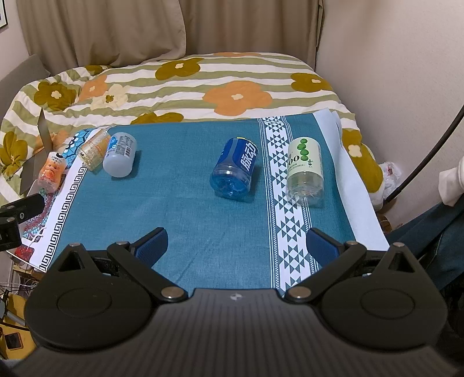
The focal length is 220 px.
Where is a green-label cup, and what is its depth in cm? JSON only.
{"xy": [304, 167], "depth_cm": 32.2}
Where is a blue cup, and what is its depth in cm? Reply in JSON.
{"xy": [236, 171], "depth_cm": 32.2}
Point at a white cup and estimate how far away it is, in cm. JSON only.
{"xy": [120, 158], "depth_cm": 36.0}
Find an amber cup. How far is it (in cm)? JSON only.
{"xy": [92, 148], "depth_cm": 38.0}
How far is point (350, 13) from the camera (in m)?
0.753
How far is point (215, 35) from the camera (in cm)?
124.8
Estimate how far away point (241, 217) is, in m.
0.340
